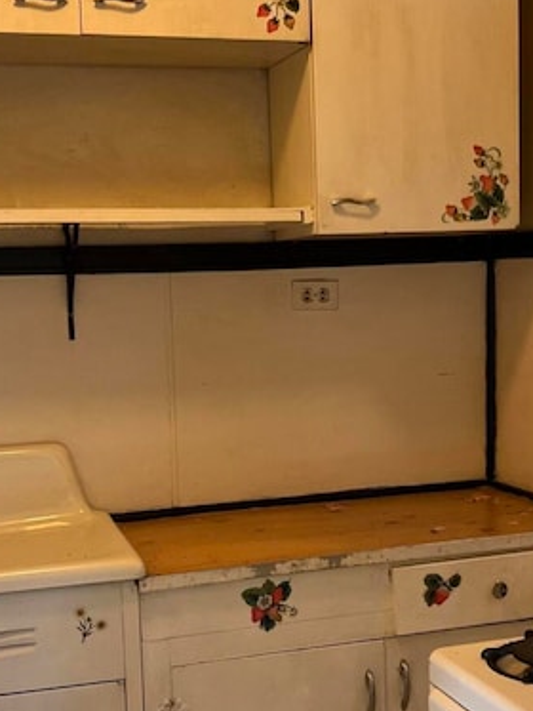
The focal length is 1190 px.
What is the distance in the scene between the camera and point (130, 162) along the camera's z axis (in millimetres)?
2636

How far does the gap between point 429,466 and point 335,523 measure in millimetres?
431

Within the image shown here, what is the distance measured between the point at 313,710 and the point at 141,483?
0.66 m

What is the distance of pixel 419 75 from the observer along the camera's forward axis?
8.14 feet

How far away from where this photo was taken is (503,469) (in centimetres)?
291

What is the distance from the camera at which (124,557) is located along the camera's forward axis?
2.19 meters

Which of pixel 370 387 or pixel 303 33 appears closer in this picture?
pixel 303 33

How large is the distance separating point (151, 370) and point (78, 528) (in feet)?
1.33

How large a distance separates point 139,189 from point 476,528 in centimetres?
103

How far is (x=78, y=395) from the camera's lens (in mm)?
2637

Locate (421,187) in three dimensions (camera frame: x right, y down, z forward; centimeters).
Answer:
(32, -34, 248)

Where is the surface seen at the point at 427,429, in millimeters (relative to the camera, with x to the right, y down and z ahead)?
(393, 183, 2909)

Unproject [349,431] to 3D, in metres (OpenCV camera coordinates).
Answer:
(0.20, 0.18, 2.84)

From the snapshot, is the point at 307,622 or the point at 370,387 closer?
the point at 307,622

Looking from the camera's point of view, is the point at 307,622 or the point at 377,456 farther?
the point at 377,456

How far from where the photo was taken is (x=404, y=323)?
2.88 m

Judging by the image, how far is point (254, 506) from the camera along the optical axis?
275 centimetres

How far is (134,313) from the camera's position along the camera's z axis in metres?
2.66

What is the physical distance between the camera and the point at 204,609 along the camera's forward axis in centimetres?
225

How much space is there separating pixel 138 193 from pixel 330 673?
3.63 feet

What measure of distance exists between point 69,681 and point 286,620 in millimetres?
431
